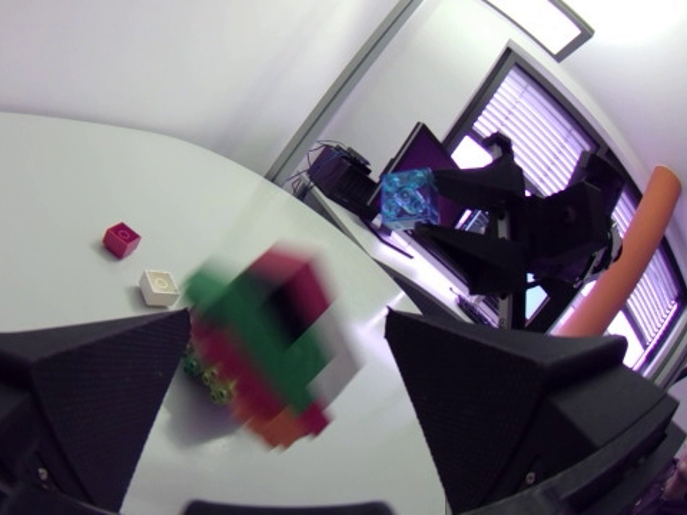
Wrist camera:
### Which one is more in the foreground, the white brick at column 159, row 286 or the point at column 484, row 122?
The white brick at column 159, row 286

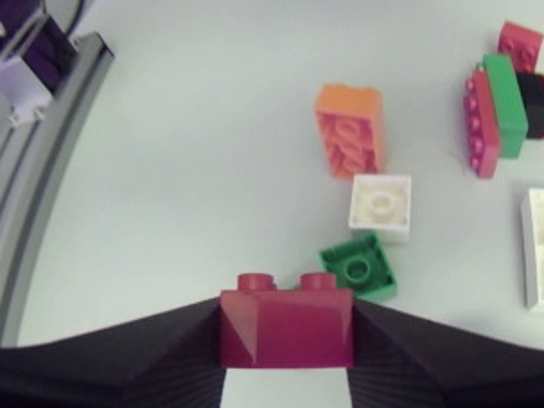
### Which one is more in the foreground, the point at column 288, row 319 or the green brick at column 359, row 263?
The point at column 288, row 319

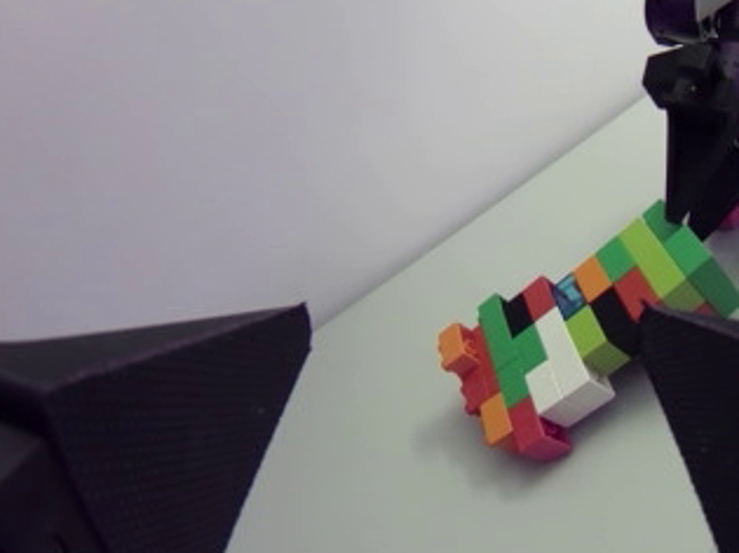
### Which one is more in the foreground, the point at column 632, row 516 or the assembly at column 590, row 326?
The point at column 632, row 516

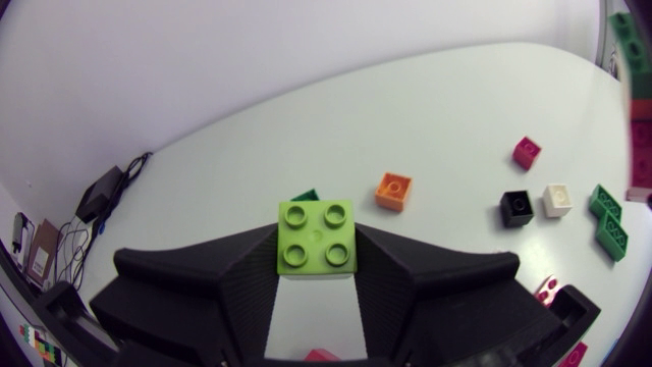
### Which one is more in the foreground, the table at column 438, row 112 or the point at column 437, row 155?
The point at column 437, row 155

